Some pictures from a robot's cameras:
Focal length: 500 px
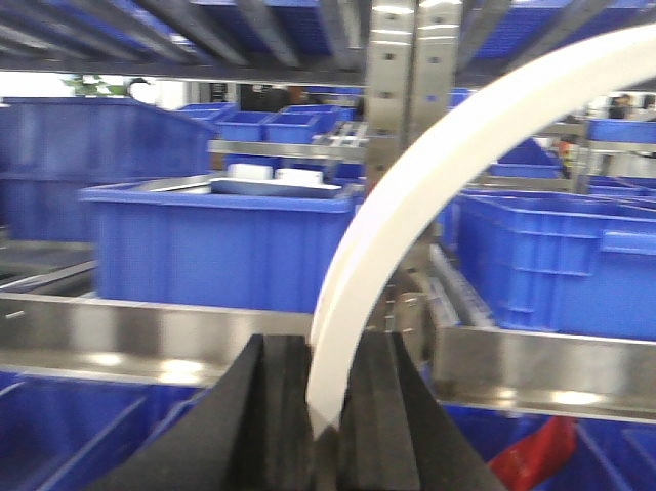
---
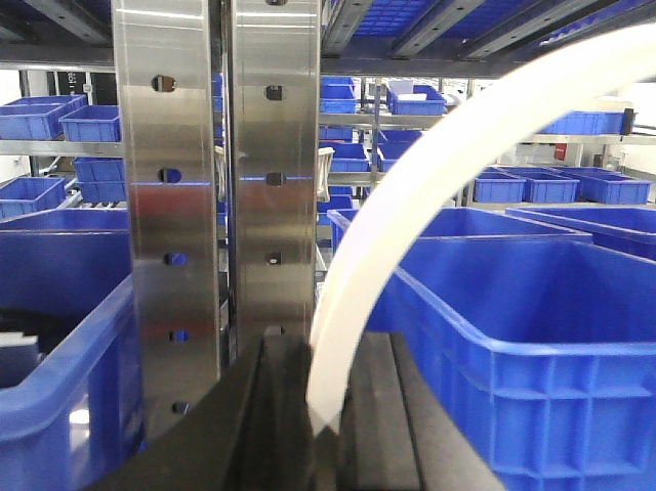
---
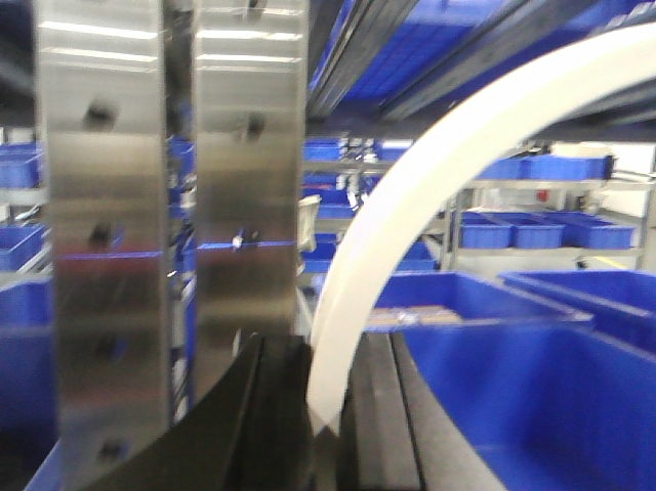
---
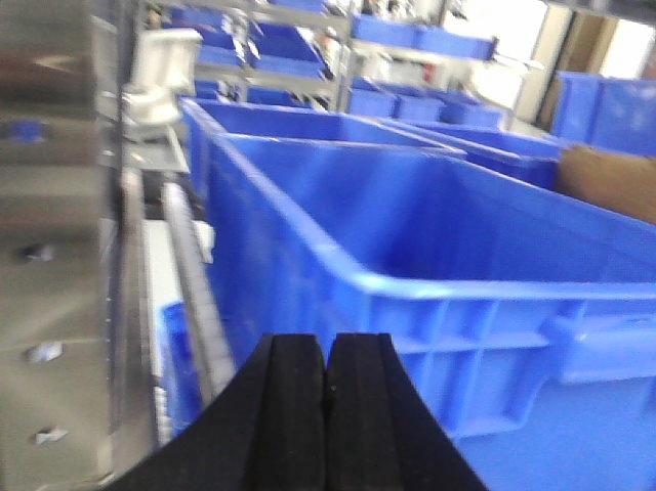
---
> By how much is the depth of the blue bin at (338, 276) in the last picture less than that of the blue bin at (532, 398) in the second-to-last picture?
17.8 inches
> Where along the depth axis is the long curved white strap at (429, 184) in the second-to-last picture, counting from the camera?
3.7 inches
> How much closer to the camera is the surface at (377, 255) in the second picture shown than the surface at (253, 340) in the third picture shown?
0.9 inches
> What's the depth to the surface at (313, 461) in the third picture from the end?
3.5 inches
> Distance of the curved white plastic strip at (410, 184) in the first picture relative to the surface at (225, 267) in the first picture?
23.6 inches
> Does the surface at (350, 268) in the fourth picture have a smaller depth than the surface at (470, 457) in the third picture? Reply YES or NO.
NO
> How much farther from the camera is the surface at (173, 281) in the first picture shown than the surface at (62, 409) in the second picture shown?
17.3 inches
